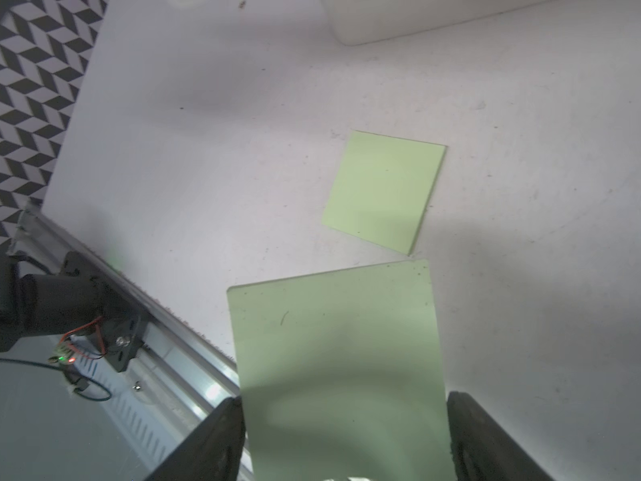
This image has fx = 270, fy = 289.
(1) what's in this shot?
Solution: Two dark gripper fingers are at a large pale green square, with a smaller green square on a white surface, and a metal rail with a black motor-like part and wires on the left.
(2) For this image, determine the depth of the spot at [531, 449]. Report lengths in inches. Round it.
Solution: 6
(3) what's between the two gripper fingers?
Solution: the larger pale green square
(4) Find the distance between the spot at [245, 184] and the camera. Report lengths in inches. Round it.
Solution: 10
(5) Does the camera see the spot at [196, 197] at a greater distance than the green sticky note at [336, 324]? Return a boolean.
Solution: True
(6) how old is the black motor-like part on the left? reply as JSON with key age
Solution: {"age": "can't tell from the photo"}
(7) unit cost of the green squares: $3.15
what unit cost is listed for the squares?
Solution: $3.15
